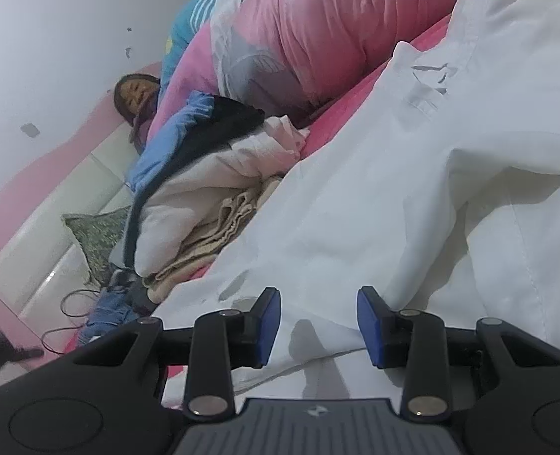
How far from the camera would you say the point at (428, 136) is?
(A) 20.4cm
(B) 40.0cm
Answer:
A
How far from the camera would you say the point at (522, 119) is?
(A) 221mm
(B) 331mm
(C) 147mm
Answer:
C
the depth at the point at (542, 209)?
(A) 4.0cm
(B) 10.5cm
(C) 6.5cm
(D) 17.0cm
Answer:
B
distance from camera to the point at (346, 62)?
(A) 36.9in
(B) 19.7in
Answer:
B
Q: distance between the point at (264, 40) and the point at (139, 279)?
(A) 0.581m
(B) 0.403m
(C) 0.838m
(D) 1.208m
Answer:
B
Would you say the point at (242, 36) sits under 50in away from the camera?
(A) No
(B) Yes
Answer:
B
